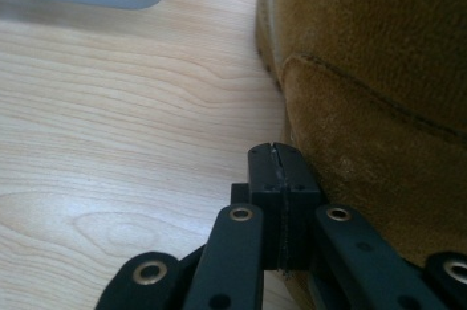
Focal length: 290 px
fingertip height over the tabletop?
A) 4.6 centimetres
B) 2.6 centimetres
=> A
